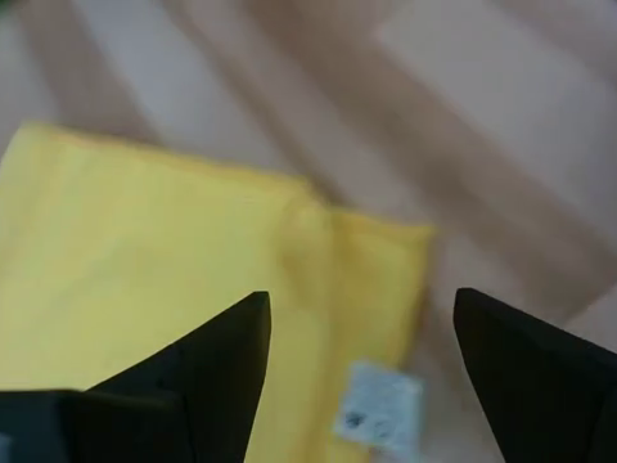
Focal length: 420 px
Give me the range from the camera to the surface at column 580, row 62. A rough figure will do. 0.12 metres.
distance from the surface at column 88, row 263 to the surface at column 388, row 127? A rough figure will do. 0.14 metres.
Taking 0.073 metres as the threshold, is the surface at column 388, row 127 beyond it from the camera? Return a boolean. True
